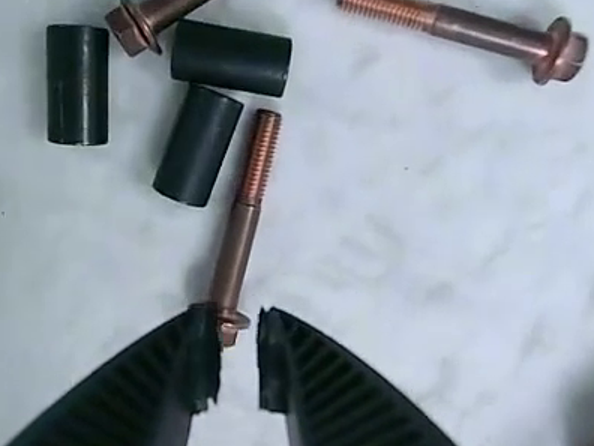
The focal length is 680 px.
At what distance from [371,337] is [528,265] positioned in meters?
0.05

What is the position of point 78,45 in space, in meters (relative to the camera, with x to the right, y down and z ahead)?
(-0.061, -0.050, 0.187)

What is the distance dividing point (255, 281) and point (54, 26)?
9.5cm

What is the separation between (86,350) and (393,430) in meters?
0.14

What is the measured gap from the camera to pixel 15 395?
218 millimetres

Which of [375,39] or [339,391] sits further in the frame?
[375,39]

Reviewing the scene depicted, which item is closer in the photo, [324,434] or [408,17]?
[324,434]

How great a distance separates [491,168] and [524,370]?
0.07 meters

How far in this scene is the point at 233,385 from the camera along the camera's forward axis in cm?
21.9

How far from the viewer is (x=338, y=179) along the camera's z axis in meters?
0.21

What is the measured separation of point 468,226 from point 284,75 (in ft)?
0.24

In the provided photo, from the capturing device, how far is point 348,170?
0.676 ft

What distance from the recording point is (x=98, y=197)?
206mm

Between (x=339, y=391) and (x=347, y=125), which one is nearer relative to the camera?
(x=339, y=391)

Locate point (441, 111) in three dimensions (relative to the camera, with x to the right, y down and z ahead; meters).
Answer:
(0.043, -0.033, 0.203)

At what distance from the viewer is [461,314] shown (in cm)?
21.7

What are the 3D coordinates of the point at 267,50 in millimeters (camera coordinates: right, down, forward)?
(-8, -49, 191)

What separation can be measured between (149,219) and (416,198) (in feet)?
0.27

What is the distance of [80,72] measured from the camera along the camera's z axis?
18.8 centimetres

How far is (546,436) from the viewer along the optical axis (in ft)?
0.74

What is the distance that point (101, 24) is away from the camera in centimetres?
19.8
